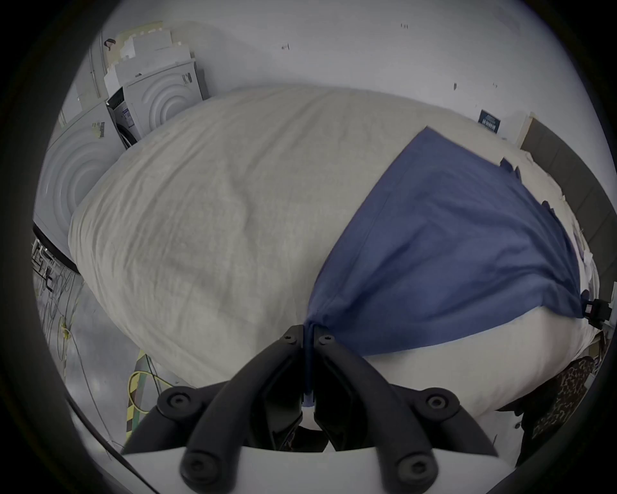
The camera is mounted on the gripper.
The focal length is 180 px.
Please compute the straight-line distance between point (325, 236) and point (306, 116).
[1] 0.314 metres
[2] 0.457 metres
1
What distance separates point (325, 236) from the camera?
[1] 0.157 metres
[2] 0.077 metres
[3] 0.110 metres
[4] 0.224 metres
1
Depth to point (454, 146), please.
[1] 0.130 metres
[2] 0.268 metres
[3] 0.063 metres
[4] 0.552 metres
2
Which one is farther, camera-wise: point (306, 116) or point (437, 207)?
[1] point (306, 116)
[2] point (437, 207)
1
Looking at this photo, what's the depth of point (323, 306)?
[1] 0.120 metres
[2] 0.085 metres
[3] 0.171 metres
1
